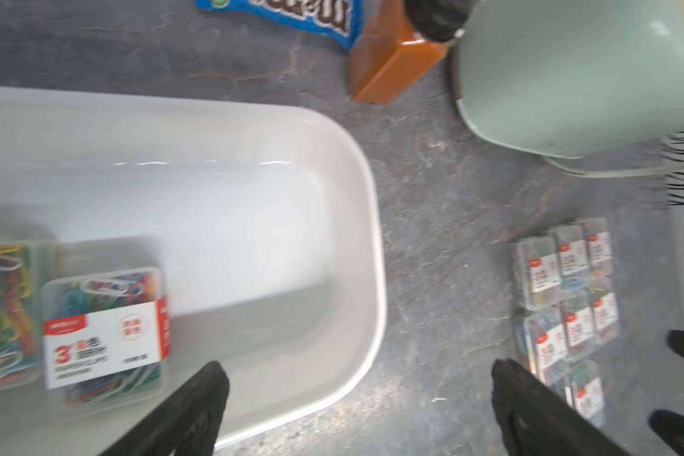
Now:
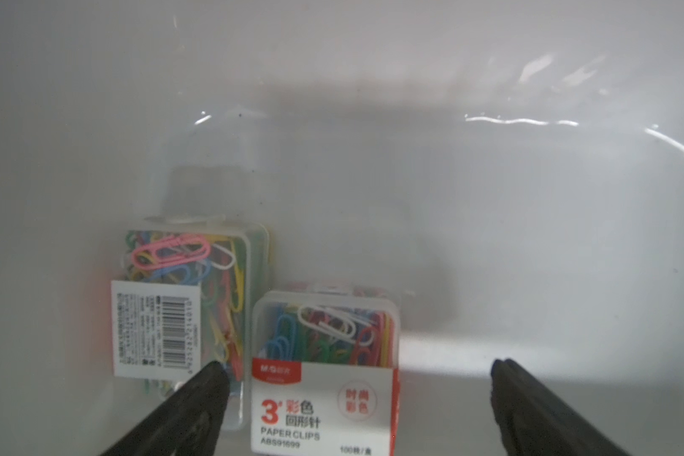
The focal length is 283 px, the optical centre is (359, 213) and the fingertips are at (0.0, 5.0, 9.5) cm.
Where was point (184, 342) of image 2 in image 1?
out of view
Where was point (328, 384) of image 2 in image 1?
[109, 322]
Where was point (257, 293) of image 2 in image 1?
[44, 284]
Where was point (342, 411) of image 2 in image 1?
[122, 336]
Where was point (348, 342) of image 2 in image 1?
[124, 296]
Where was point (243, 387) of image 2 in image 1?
[37, 348]
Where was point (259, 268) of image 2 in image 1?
[45, 267]
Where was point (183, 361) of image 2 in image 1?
out of view
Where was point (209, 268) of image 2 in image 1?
out of view
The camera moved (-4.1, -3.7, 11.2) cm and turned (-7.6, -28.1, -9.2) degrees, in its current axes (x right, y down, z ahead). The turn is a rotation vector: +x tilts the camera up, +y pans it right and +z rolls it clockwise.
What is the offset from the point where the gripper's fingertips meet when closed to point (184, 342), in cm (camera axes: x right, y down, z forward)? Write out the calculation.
Match in image 1: out of view, so can't triangulate
Depth ≈ 9.6 cm
Right of the camera ≈ -5.9 cm
Down from the camera ≈ 4.1 cm
From the fingertips = (right, down, depth) − fingertips = (-5.9, 4.1, 9.6) − (0.0, 5.0, 9.5) = (-5.9, -0.9, 0.1) cm
Would the fingertips close on that exact spot? no
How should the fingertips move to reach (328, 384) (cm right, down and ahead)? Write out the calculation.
Match in image 1: (109, 322)
Lens distortion: small
Corrected for the turn = (109, 322) rotated by (7.6, 28.1, 9.2) degrees = (288, 240)
Parallax in y = 240 − 384 = -144 px
Pixels from centre = 240 − 213 = 27 px
Depth = (focal length × move down − pixels from centre × move ahead) ÷ parallax = (283 × (-3.7) − 27 × 11.2) ÷ (-144) = (-1047.1 − 302.4) ÷ (-144) = -1349.5 ÷ (-144) = 9.4 cm
Right of the camera ≈ -1.0 cm
Down from the camera ≈ 5.3 cm
From the fingertips = (right, down, depth) − fingertips = (-1.0, 5.3, 9.4) − (0.0, 5.0, 9.5) = (-1.0, 0.3, -0.1) cm
Would the fingertips close on that exact spot? yes
